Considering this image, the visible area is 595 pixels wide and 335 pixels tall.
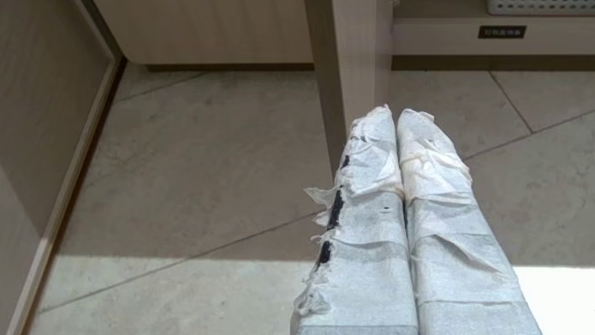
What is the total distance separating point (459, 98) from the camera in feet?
2.906

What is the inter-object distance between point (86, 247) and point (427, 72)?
59.7 cm

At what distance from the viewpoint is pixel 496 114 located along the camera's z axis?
2.821 feet

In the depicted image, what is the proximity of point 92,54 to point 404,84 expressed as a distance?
511mm

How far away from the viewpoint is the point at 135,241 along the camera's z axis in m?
0.818

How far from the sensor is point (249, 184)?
845 millimetres

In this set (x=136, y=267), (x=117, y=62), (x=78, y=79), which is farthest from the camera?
(x=117, y=62)

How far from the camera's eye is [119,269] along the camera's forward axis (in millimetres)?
798

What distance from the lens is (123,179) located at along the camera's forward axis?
0.882m

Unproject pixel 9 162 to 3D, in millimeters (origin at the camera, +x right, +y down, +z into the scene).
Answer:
(-361, -7, 731)

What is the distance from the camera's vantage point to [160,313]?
75.6 centimetres

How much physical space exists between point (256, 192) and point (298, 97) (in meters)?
0.188

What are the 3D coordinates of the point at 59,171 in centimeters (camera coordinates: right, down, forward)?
(-34.4, 0.6, 83.9)

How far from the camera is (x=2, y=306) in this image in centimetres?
72.6

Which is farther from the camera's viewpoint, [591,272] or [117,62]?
[117,62]

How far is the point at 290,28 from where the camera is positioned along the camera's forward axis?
84.3 cm

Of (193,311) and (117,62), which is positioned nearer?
(193,311)

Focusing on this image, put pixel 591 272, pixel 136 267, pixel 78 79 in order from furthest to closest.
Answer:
pixel 78 79
pixel 136 267
pixel 591 272

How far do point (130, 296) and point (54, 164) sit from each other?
0.223m

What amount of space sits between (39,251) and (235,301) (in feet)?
0.925

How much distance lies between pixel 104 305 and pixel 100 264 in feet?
0.204

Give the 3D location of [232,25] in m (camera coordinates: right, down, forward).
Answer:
(-0.097, -0.216, 0.851)

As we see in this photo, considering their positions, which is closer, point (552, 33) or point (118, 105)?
point (552, 33)
